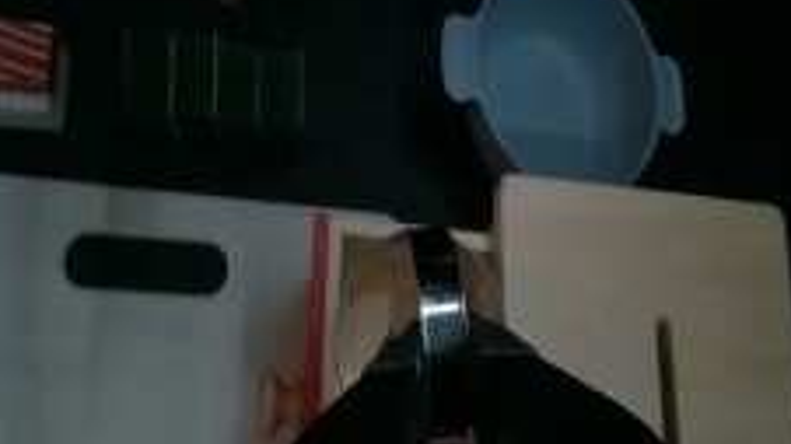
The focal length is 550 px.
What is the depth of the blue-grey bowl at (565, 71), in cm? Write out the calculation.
True span ≈ 12.2 cm
Edge pixels: (479, 143), (638, 22)
Apparent span = √((638 - 479)² + (143 - 22)²) = 200 px
Depth = focal length · true span / apparent span = 550 · 12.2 / 200 = 33.5 cm
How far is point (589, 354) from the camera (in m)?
0.227
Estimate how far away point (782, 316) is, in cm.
25.4
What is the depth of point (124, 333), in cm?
28.4
